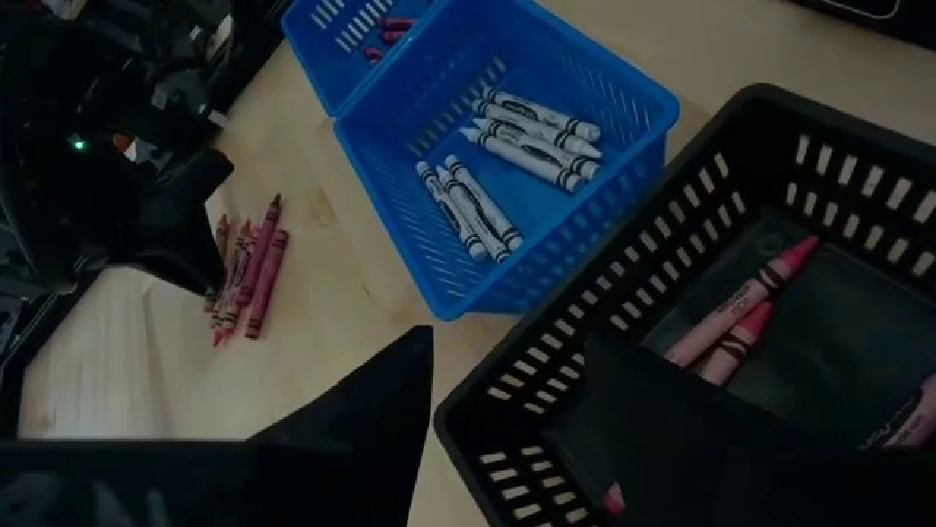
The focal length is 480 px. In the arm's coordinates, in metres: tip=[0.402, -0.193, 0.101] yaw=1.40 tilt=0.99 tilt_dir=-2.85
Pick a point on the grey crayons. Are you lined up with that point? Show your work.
Grey crayons: pixel (522, 157)
Where the gripper would land, going straight down: (638, 416)
Error right in the image ≈ -0.032 m
Error up in the image ≈ 0.128 m
Image right, in the arm's axes = (cos(yaw), sin(yaw)) = (cos(1.40), sin(1.40)) = (0.170, 0.985)
Image up, in the arm's axes = (-sin(yaw), cos(yaw)) = (-0.985, 0.170)
Move = error right × image right + error up × image up = -0.032 × (0.170, 0.985) + 0.128 × (-0.985, 0.170) = (-0.132, -0.010) m
New position = tip + move = (0.402, -0.193) + (-0.132, -0.010) = (0.270, -0.203) m
Length of the move = √((-0.132)² + (-0.010)²) = 0.132 m
Lined up (within 0.02 m)? 0.132 ≥ 0.02, so no
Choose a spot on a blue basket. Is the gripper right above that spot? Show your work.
Blue basket: pixel (614, 103)
Where the gripper would land, going straight down: (638, 416)
Error right in the image ≈ 0.022 m, after correcting for the viewing angle (in raw pixels, the point is left of the landing spot)
Error up in the image ≈ 0.114 m
Image right, in the arm's axes = (cos(yaw), sin(yaw)) = (cos(1.40), sin(1.40)) = (0.170, 0.985)
Image up, in the arm's axes = (-sin(yaw), cos(yaw)) = (-0.985, 0.170)
Move = error right × image right + error up × image up = 0.022 × (0.170, 0.985) + 0.114 × (-0.985, 0.170) = (-0.109, 0.041) m
New position = tip + move = (0.402, -0.193) + (-0.109, 0.041) = (0.293, -0.152) m
Length of the move = √((-0.109)² + 0.041²) = 0.116 m
Lined up (within 0.02 m)? 0.116 ≥ 0.02, so no
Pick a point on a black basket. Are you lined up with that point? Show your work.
Black basket: pixel (819, 161)
Where the gripper would land, going straight down: (638, 416)
Error right in the image ≈ 0.077 m
Error up in the image ≈ 0.060 m
Image right, in the arm's axes = (cos(yaw), sin(yaw)) = (cos(1.40), sin(1.40)) = (0.170, 0.985)
Image up, in the arm's axes = (-sin(yaw), cos(yaw)) = (-0.985, 0.170)
Move = error right × image right + error up × image up = 0.077 × (0.170, 0.985) + 0.060 × (-0.985, 0.170) = (-0.046, 0.086) m
New position = tip + move = (0.402, -0.193) + (-0.046, 0.086) = (0.356, -0.107) m
Length of the move = √((-0.046)² + 0.086²) = 0.098 m
Lined up (within 0.02 m)? 0.098 ≥ 0.02, so no
